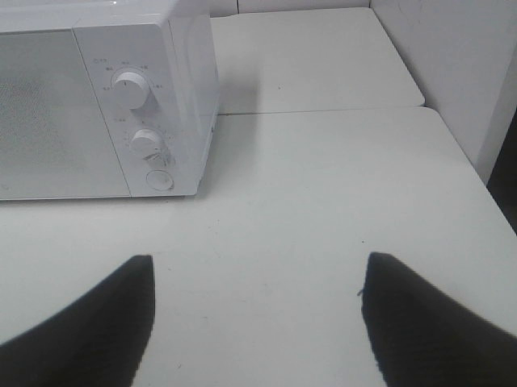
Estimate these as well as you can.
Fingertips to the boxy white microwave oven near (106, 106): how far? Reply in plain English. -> Straight-line range from the fingertips to the boxy white microwave oven near (106, 106): 40.9 cm.
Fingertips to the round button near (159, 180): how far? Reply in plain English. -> Straight-line range from the fingertips to the round button near (159, 180): 44.3 cm.
